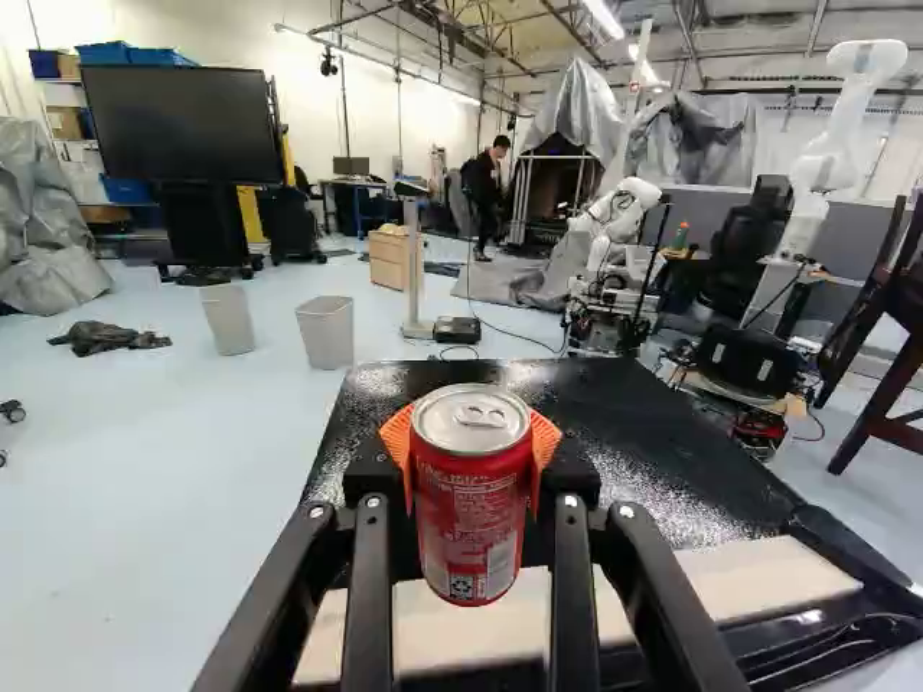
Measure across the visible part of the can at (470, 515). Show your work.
Actual size ≈ 11.2 cm
Endpoints: (470, 384), (470, 606)
Apparent size = 606 - 384 = 222 px
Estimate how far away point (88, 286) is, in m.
2.982
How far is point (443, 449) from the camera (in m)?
0.137
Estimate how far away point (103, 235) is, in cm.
412.4
